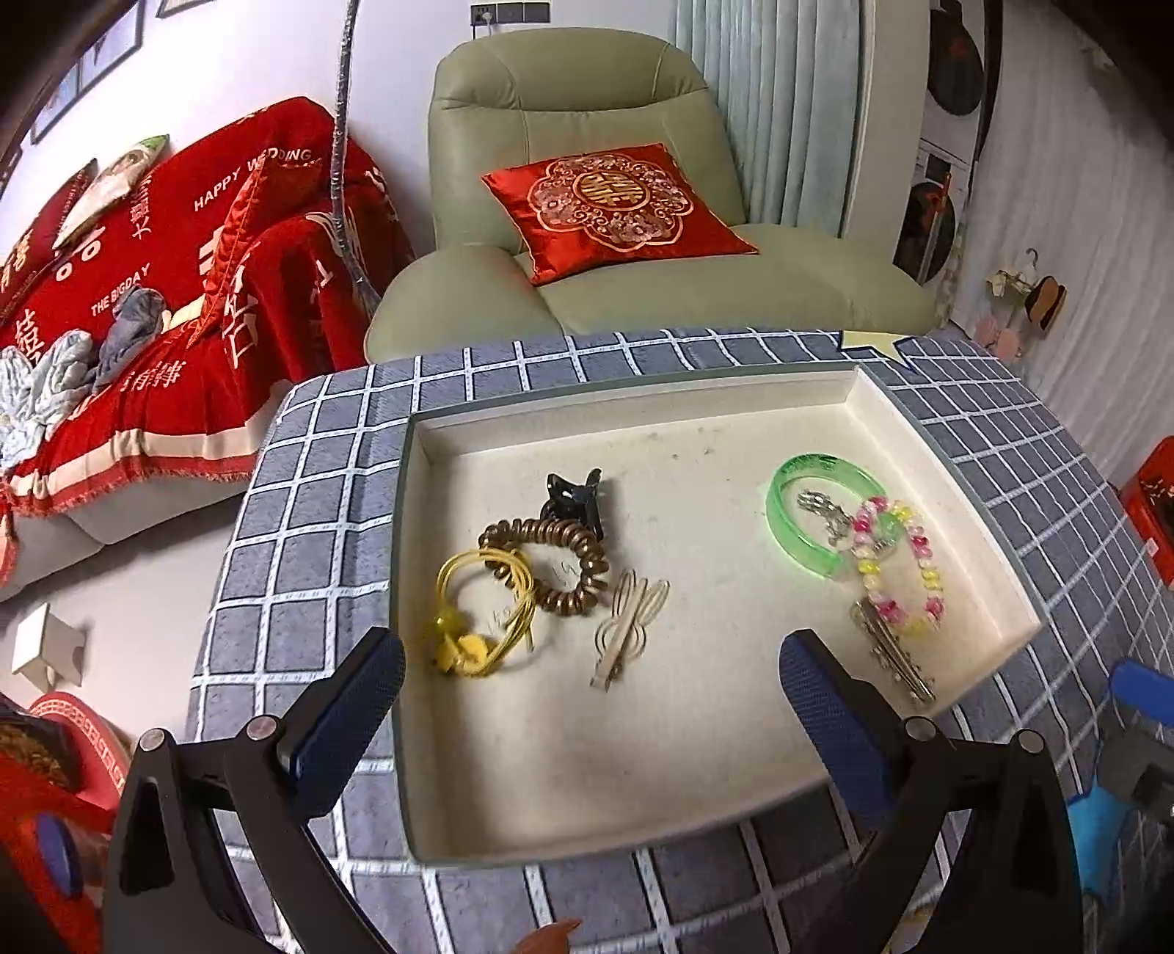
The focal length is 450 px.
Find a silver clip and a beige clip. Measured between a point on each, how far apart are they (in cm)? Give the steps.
Silver clip: pixel (892, 657), depth ≈ 15.8 cm
Beige clip: pixel (628, 624), depth ≈ 17.8 cm
Gap in the image plane ≈ 11.8 cm
Depth gap = 17.8 - 15.8 = 2.0 cm
Total distance = √(gap in the image plane² + depth gap²) = √(11.8² + 2.0²) = 12.0 cm
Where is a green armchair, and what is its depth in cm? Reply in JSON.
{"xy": [572, 120], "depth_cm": 77.3}
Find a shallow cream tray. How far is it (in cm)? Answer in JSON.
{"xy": [705, 778], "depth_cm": 13.9}
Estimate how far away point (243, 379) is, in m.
0.54
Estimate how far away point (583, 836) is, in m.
0.13
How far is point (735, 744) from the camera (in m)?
0.15
